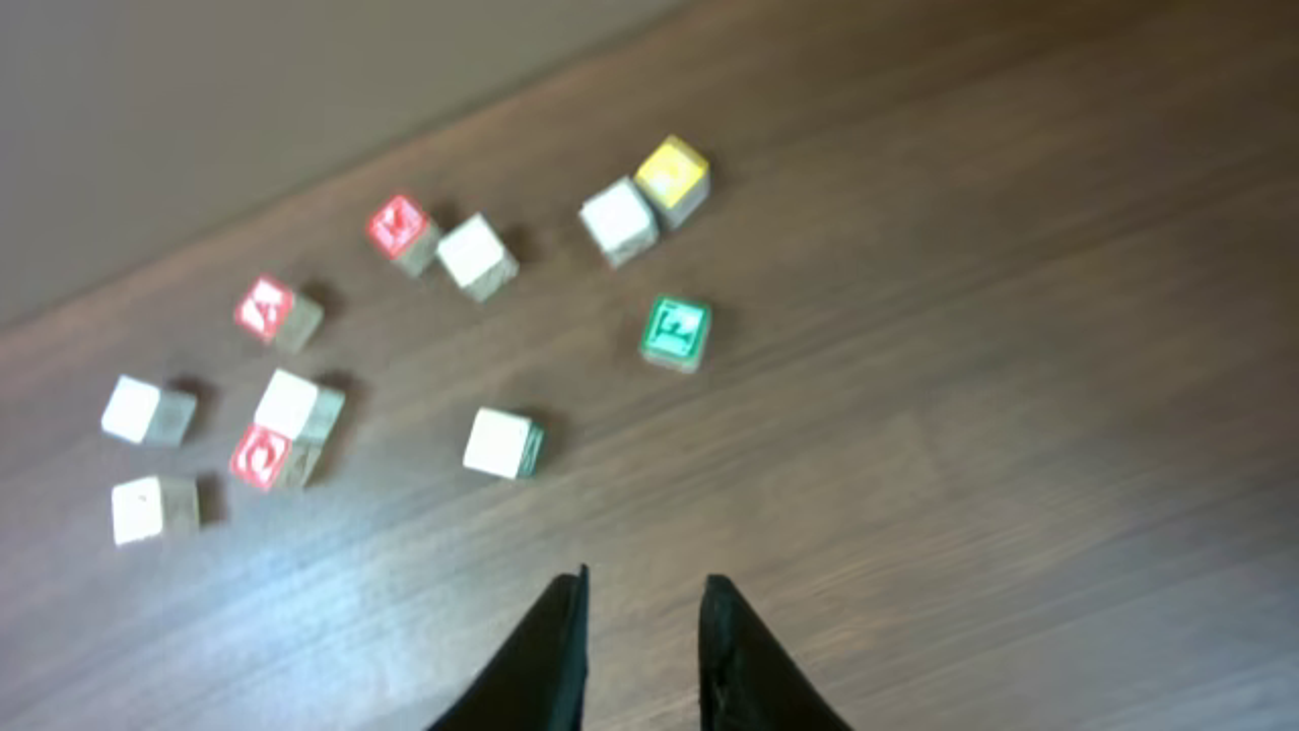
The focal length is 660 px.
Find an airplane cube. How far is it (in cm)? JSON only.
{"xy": [620, 224], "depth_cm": 36.9}
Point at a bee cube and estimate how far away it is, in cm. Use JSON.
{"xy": [151, 413], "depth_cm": 38.1}
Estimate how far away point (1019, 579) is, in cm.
33.0
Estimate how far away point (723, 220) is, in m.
0.392
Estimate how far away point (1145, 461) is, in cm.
33.4
